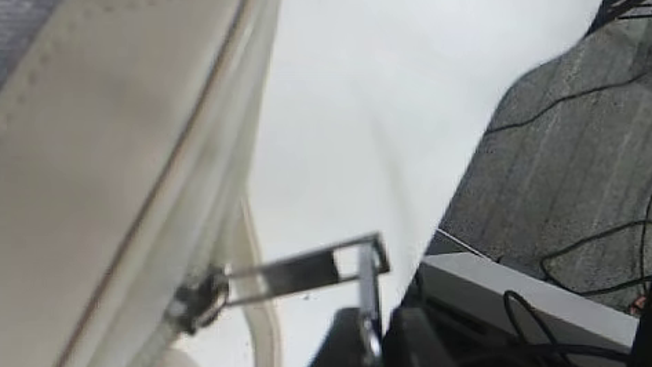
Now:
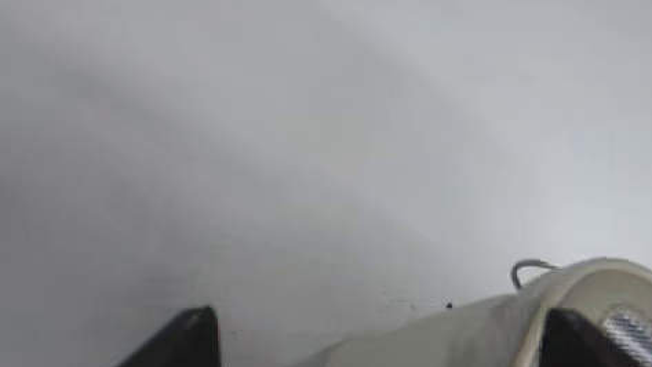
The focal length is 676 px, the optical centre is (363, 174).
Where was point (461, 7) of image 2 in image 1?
out of view
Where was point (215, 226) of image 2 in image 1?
out of view
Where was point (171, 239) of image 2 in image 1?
out of view
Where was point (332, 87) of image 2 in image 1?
out of view
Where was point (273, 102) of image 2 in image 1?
out of view
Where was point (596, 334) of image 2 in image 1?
on the gripper
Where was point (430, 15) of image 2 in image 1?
out of view
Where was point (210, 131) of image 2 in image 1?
out of view
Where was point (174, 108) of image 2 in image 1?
out of view
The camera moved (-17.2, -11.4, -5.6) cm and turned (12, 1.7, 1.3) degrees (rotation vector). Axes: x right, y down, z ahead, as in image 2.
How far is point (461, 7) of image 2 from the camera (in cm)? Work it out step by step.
Same point in image 1: out of view, so can't triangulate
Depth by eye ≈ 38.3 cm
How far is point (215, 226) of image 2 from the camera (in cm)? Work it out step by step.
Same point in image 1: out of view, so can't triangulate
Depth by eye ≈ 29.4 cm
